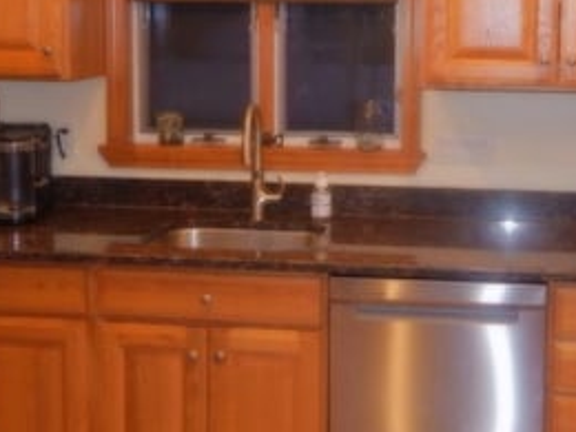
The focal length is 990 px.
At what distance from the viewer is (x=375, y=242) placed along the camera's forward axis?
2910 mm

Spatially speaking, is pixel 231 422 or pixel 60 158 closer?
pixel 231 422

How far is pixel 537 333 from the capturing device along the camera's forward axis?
103 inches

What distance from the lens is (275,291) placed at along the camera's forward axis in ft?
9.01

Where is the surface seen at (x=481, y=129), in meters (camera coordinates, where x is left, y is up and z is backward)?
(-0.63, 0.28, -3.17)

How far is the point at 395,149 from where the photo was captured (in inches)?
128

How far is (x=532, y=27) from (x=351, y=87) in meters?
0.77

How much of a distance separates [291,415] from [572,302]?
832mm

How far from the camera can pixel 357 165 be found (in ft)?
10.7

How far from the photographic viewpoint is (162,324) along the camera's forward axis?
2840 millimetres

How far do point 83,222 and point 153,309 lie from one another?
545 mm

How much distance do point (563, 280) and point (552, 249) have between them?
249mm

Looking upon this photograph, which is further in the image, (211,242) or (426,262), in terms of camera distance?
(211,242)

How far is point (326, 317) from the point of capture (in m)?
2.73

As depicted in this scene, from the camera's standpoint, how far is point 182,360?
2852 mm

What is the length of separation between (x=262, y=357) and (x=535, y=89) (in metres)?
1.08

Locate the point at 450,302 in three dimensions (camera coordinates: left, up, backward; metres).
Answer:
(-0.43, -0.23, -2.63)

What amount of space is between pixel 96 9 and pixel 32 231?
746mm

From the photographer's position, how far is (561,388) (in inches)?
104

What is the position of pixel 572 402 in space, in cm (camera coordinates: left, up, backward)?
(-76, -50, -264)

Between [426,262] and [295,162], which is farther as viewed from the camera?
[295,162]
